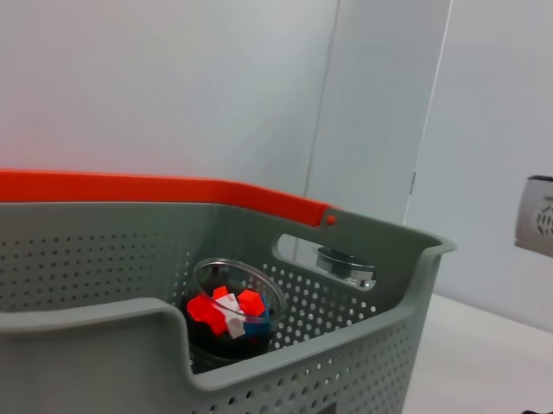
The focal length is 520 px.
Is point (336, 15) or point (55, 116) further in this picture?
point (336, 15)

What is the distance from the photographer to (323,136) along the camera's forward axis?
27.13 inches

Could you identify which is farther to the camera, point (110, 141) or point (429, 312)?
point (429, 312)

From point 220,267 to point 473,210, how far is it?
64.0 centimetres

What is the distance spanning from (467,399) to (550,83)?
53.8 cm

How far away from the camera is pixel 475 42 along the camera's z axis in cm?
90.7

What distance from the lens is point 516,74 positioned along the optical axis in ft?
2.851

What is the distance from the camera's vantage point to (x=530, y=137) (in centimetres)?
86.0

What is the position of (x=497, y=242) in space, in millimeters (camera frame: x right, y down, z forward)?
(384, 55, 901)

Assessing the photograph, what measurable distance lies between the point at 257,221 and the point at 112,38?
0.209 metres

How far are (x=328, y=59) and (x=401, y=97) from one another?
0.243 m

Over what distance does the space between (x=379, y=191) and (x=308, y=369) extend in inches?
25.77

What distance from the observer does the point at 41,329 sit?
0.146 meters

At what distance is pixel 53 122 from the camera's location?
0.408 metres

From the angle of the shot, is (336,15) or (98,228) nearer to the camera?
(98,228)

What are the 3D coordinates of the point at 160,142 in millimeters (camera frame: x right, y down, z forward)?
(-103, -63, 490)

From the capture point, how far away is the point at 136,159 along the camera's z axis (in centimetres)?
47.4

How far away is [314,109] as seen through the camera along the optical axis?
66.2 centimetres

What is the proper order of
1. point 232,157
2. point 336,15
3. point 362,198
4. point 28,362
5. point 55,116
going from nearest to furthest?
point 28,362, point 55,116, point 232,157, point 336,15, point 362,198

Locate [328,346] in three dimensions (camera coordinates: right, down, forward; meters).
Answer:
(0.028, 0.066, 0.254)

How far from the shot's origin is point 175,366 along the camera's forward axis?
187 mm

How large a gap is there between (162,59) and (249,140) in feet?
0.478

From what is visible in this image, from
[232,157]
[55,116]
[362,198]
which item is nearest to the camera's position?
[55,116]
